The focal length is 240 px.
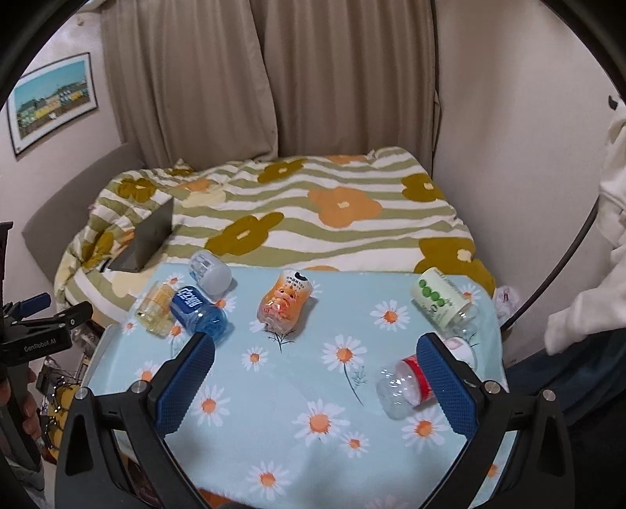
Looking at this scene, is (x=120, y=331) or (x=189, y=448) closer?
(x=189, y=448)

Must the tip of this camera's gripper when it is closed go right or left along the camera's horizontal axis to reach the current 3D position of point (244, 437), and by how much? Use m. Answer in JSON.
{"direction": "left", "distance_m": 0.090}

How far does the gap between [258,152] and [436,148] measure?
3.675ft

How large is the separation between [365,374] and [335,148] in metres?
1.45

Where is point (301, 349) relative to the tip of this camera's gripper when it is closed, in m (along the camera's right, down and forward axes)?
(-0.019, 0.083, 0.205)

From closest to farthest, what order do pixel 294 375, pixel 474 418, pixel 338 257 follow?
pixel 474 418 < pixel 294 375 < pixel 338 257

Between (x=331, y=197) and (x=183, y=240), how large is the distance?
0.64 m

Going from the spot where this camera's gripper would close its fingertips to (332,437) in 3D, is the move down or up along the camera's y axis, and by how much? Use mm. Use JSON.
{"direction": "down", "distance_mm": 172}

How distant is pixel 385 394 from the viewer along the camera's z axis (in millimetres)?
274

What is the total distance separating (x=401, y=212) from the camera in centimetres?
85.6

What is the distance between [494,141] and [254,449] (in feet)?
3.70

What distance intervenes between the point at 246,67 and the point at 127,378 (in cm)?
150.2

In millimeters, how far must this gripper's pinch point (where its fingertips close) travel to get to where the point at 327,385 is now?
204

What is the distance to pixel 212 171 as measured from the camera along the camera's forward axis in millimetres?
1309

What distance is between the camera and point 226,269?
405 mm

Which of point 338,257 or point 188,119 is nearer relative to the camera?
point 338,257

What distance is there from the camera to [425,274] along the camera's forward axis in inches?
13.35

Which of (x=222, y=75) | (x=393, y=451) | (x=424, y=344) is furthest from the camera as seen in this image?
(x=222, y=75)

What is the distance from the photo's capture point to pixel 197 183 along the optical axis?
45.87 inches

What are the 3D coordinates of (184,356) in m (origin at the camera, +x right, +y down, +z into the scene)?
(-0.054, 0.037, 0.086)

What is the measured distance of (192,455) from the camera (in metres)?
0.22

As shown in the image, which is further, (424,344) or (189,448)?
(189,448)

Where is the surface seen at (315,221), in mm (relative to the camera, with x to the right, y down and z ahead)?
(6, -161, 845)

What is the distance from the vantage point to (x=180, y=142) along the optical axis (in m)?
1.40

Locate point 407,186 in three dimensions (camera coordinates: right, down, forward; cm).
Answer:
(42.5, -36.2, 98.8)

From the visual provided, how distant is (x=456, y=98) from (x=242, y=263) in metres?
1.25

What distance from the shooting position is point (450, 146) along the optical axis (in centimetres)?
102.3
